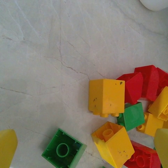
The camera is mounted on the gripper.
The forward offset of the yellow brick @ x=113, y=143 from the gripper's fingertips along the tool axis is 4.1 cm.
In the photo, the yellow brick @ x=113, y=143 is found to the right of the gripper.
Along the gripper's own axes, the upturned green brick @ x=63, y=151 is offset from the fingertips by 2.3 cm to the left, 5.5 cm down and 3.2 cm forward.
